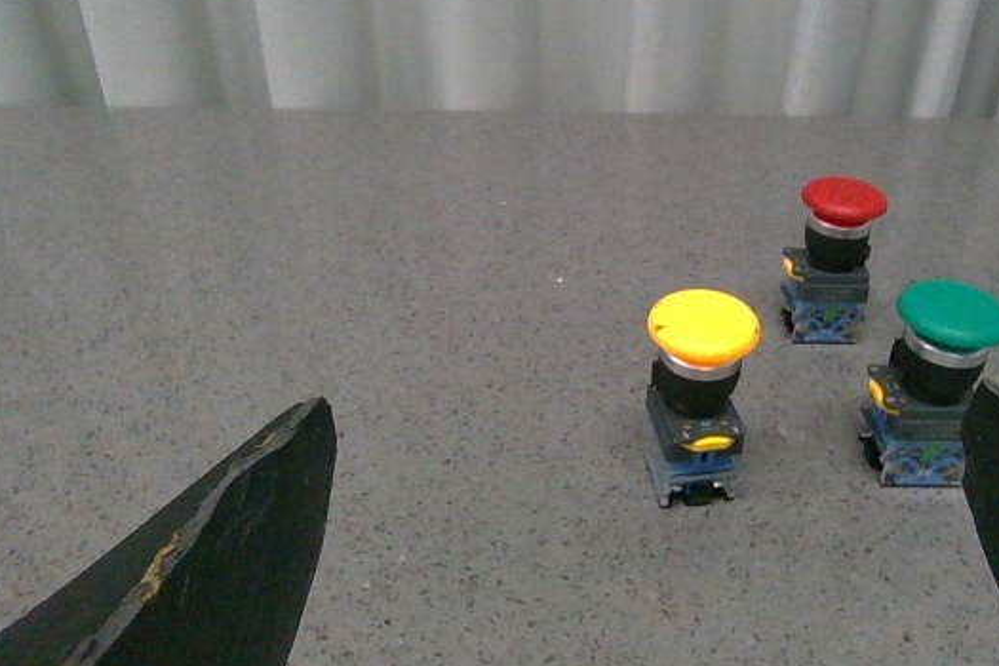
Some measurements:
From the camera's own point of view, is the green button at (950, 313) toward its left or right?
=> right
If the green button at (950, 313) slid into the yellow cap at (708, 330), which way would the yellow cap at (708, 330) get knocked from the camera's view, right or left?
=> left
